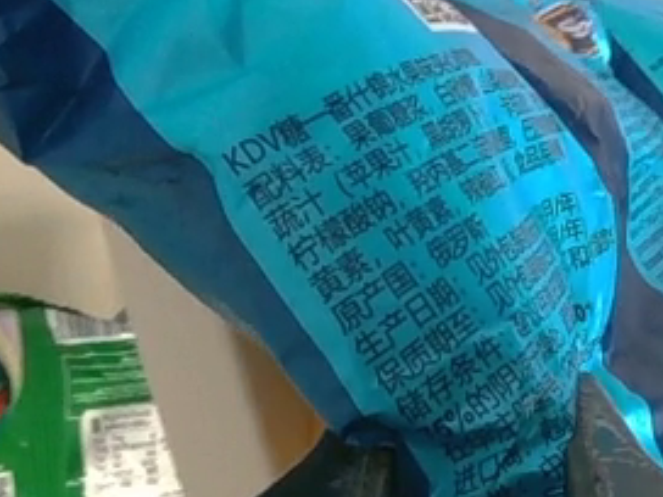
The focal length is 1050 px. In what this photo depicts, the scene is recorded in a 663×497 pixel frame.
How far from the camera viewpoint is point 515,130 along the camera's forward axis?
0.126 meters

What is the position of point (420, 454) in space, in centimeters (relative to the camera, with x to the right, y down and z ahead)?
(1.0, 2.2, 10.9)

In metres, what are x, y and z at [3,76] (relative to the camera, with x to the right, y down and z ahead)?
(-0.037, -0.020, 0.128)

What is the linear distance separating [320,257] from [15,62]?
42mm

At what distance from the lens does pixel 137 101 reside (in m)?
0.123

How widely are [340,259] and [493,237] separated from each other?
0.057 feet

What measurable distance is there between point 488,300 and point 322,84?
0.031 meters

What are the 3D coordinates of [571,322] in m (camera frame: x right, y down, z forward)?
(0.029, 0.009, 0.123)

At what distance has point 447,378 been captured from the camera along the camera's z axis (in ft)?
0.375

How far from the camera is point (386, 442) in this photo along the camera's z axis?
0.110 meters

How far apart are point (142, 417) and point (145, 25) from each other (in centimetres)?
25.6

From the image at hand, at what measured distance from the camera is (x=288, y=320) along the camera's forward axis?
118mm

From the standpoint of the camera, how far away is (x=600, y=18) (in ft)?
0.950

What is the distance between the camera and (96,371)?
1.164 ft

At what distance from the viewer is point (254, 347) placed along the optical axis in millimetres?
174

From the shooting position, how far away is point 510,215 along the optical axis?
4.73 inches

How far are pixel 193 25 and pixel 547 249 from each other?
48 millimetres
